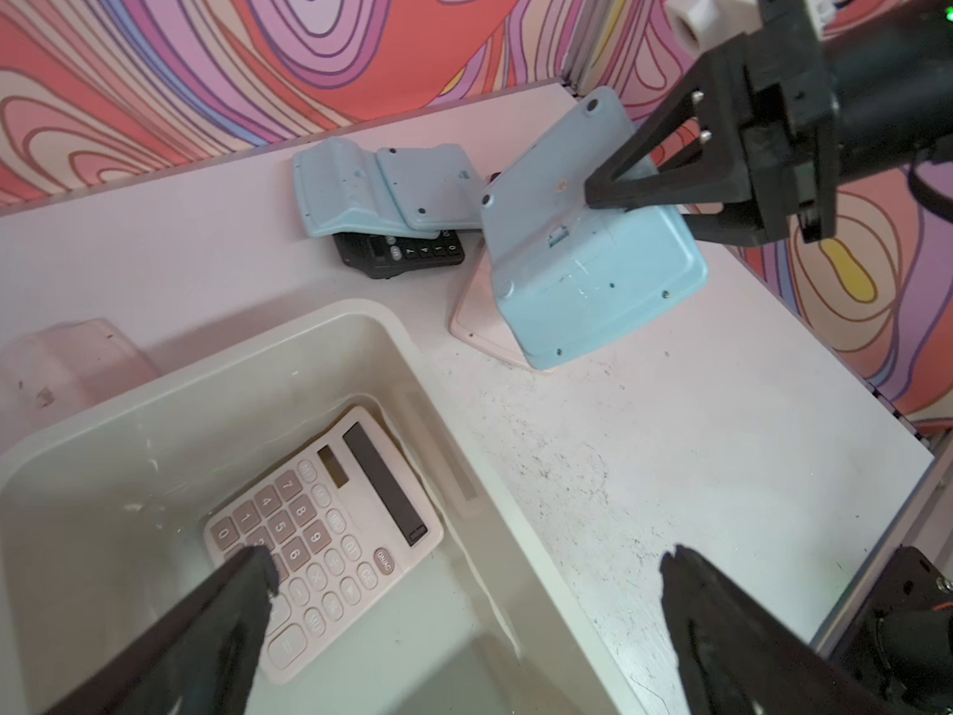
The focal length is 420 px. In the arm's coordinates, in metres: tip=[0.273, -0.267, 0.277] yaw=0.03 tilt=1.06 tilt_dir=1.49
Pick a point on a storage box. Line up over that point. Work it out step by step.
Storage box: at (91, 504)
Where the gripper would land: (400, 609)
Error right in the picture ≈ -0.184 m
Error up in the picture ≈ 0.046 m
Picture right, in the arm's axes = (cos(yaw), sin(yaw)) = (cos(0.03), sin(0.03)) = (1.000, 0.030)
Picture up, in the arm's axes = (-sin(yaw), cos(yaw)) = (-0.030, 1.000)
Move = error right * picture right + error up * picture up = -0.184 * (1.000, 0.030) + 0.046 * (-0.030, 1.000) = (-0.185, 0.040) m
New position = tip + move = (0.273, -0.267) + (-0.185, 0.040) = (0.088, -0.227) m
Distance to move = sqrt((-0.185)^2 + 0.040^2) = 0.189 m
Already lined up (within 0.02 m)? 0.189 >= 0.02, so no
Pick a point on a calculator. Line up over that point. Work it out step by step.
Calculator: at (339, 511)
Where the gripper would land: (400, 609)
Error right in the picture ≈ -0.050 m
Error up in the picture ≈ 0.057 m
Picture right, in the arm's axes = (cos(yaw), sin(yaw)) = (cos(0.03), sin(0.03)) = (1.000, 0.030)
Picture up, in the arm's axes = (-sin(yaw), cos(yaw)) = (-0.030, 1.000)
Move = error right * picture right + error up * picture up = -0.050 * (1.000, 0.030) + 0.057 * (-0.030, 1.000) = (-0.052, 0.056) m
New position = tip + move = (0.273, -0.267) + (-0.052, 0.056) = (0.221, -0.211) m
Distance to move = sqrt((-0.052)^2 + 0.056^2) = 0.076 m
Already lined up (within 0.02 m)? 0.076 >= 0.02, so no
